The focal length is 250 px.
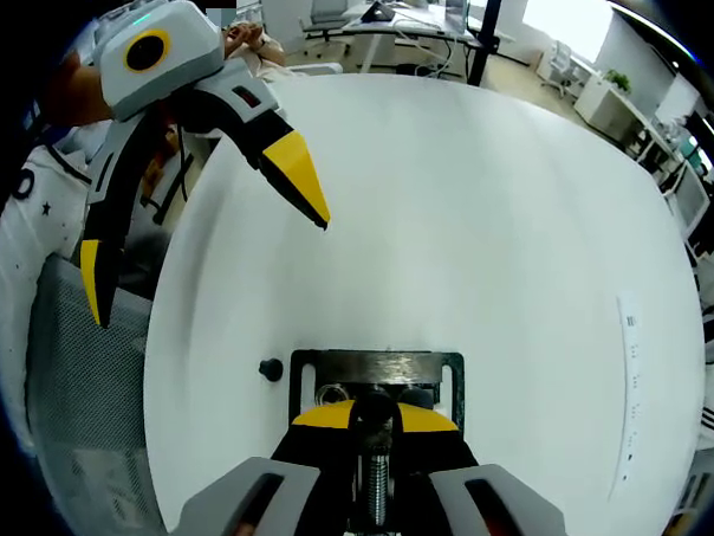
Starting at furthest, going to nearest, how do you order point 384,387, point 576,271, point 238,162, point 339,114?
point 339,114 → point 238,162 → point 576,271 → point 384,387

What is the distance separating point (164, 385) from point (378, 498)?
22.5 centimetres

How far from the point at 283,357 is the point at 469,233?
21.1 cm

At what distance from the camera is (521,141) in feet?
1.00

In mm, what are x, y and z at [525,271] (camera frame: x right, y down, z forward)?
(172, 1, 216)

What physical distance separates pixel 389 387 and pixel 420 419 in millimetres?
59

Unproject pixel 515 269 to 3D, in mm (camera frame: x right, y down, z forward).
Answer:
(159, -1, 217)

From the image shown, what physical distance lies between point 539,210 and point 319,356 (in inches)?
11.78

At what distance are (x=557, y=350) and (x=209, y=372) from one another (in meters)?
0.33

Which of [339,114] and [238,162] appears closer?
[238,162]

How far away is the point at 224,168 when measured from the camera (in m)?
0.29

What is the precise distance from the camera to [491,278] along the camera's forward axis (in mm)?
214

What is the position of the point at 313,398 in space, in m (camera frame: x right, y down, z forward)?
(-0.035, 0.100, 0.175)

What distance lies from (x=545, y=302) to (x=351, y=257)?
202mm

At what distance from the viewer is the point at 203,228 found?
25.2 centimetres

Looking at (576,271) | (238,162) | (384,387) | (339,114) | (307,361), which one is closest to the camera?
(384,387)

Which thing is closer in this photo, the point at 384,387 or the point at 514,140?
the point at 384,387

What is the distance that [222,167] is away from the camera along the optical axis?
294 millimetres

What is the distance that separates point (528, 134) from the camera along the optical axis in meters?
0.32

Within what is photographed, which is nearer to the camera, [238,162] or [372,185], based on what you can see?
[372,185]

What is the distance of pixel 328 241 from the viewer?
235 millimetres

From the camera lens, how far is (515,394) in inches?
6.65

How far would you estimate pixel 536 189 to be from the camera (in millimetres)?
262
